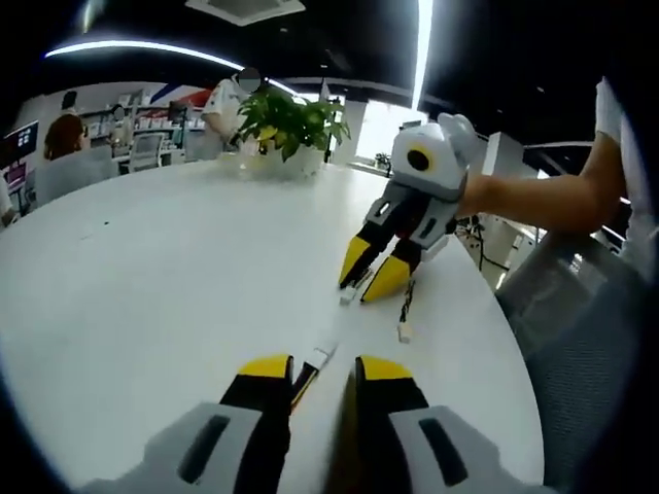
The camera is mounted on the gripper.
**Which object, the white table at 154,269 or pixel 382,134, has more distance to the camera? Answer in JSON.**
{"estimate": "pixel 382,134"}

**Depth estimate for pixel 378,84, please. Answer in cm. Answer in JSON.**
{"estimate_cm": 373.3}

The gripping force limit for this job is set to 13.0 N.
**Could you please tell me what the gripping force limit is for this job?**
The gripping force limit is 13.0 N.

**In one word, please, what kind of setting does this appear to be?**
Office

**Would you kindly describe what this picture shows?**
Two grippers with yellow-tipped fingers are working with small wired white connectors on a white table, with people, chairs and a plant in the background.

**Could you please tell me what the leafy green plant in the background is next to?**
The leafy plant is next to a standing person in light-coloured clothing.

